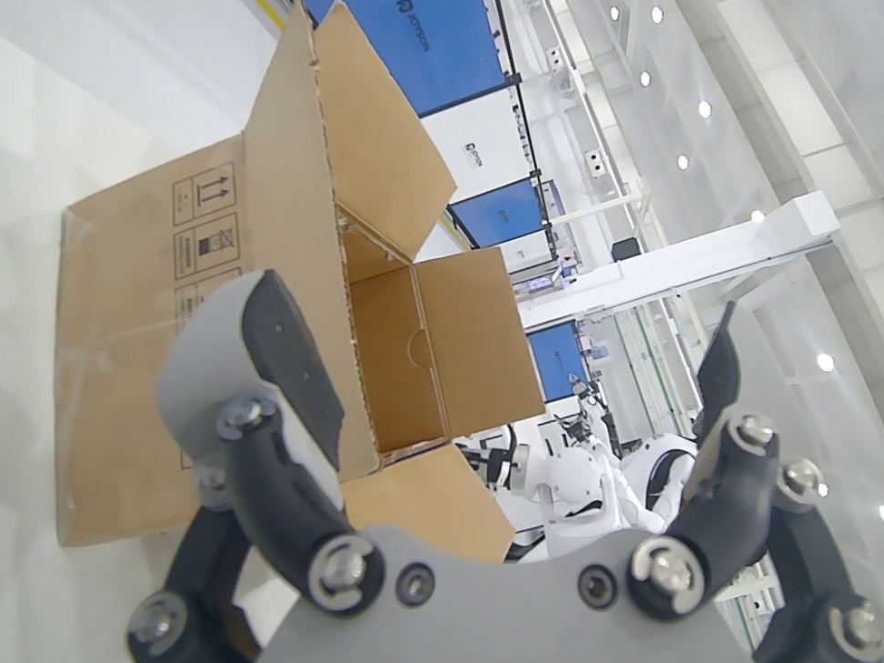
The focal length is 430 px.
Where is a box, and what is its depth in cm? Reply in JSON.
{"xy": [238, 202], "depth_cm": 28.1}
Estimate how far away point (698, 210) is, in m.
6.73
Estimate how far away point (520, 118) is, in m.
3.42
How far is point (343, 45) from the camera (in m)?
0.33
